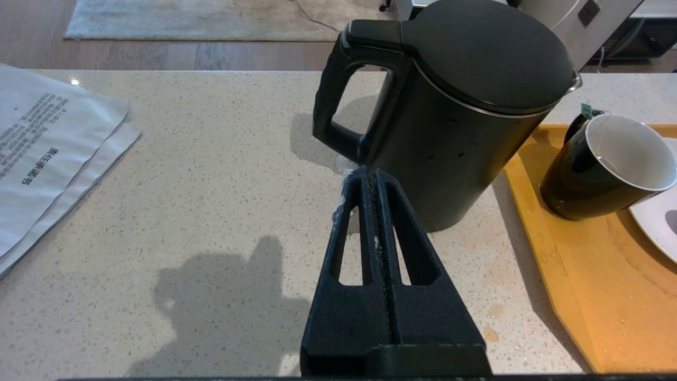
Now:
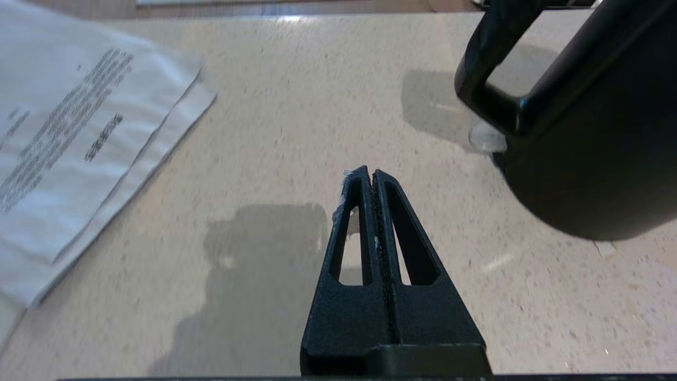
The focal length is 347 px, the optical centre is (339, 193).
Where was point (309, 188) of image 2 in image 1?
[215, 203]
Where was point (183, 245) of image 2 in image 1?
[110, 250]
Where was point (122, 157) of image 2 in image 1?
[57, 182]
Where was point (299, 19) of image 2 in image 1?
[212, 73]
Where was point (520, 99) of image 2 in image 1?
[361, 135]
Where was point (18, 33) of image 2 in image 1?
out of view
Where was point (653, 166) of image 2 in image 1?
[425, 179]
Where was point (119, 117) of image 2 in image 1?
[54, 150]
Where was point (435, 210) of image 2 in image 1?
[310, 216]
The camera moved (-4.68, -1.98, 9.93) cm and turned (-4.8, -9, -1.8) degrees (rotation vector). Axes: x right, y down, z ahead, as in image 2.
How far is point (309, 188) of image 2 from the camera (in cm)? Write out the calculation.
Match in image 1: (215, 203)
Lens distortion: small
With the camera's turn undone = (215, 203) rotated by (4.8, 9, 1.8) degrees = (274, 171)
Disparity in x = 274 − 309 = -35 px
Pixels from centre = 274 − 339 = -65 px
Depth = (focal length × move right − pixels from centre × move ahead) ÷ disparity = (347 × (-4.68) − (-65) × 9.93) ÷ (-35) = (-1623.96 − (-645.45)) ÷ (-35) = -978.51 ÷ (-35) = 28.0 cm
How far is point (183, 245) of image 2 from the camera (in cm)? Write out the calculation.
Match in image 1: (110, 250)
Lens distortion: small
With the camera's turn undone = (110, 250) rotated by (4.8, 9, 1.8) degrees = (182, 211)
Disparity in y = 211 − 245 = -34 px
Pixels from centre = 211 − 193 = 18 px
Depth = (focal length × move down − pixels from centre × move ahead) ÷ disparity = (347 × (-1.98) − 18 × 9.93) ÷ (-34) = (-687.06 − 178.74) ÷ (-34) = -865.8 ÷ (-34) = 25.5 cm
